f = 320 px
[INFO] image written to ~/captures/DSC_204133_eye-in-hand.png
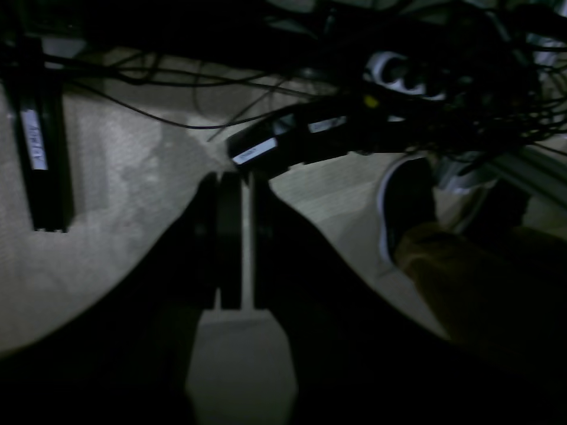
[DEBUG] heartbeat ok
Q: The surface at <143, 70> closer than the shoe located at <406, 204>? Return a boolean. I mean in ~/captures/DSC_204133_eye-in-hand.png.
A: true
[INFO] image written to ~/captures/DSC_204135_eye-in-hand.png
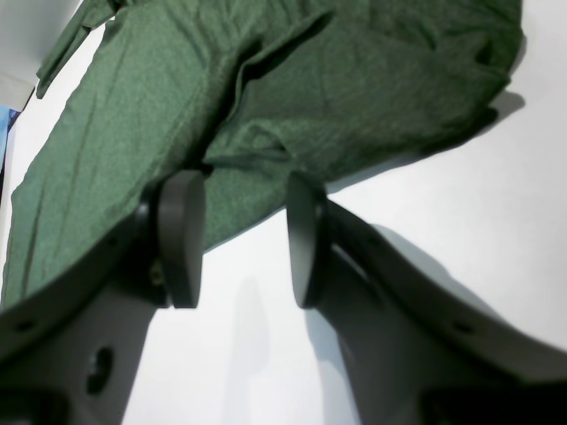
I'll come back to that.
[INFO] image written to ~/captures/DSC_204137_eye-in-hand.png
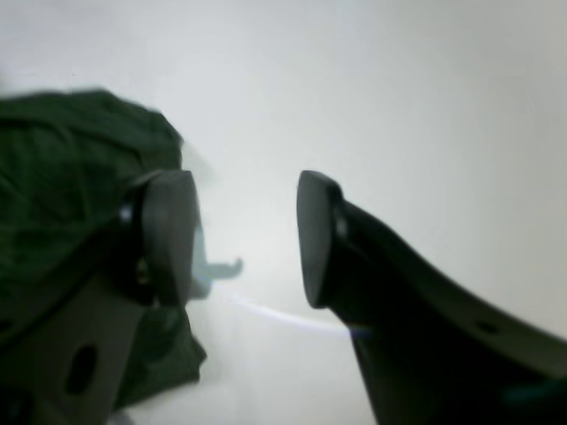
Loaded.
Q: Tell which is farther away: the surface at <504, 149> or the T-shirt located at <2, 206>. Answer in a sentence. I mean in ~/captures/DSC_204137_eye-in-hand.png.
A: The surface at <504, 149> is farther.
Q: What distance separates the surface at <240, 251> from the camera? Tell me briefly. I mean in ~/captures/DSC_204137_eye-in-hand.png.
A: 0.247 metres or so.
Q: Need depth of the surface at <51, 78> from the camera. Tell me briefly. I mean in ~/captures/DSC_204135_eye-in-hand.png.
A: 0.645 metres or so.
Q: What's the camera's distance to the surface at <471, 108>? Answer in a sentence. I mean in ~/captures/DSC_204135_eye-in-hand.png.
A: Its depth is about 0.144 metres.
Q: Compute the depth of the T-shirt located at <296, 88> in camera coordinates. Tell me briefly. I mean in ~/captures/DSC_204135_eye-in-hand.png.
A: Maybe 0.208 metres.
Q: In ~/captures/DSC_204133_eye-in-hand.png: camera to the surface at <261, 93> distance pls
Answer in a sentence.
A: The depth is 0.558 metres.
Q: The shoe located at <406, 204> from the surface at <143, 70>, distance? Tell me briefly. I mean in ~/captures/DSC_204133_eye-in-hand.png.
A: Roughly 0.560 metres.
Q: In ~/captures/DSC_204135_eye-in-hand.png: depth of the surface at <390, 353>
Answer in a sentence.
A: I'd say 0.067 metres.
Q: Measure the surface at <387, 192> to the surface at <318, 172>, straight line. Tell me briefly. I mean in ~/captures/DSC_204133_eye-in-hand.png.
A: Straight line: 0.162 metres.
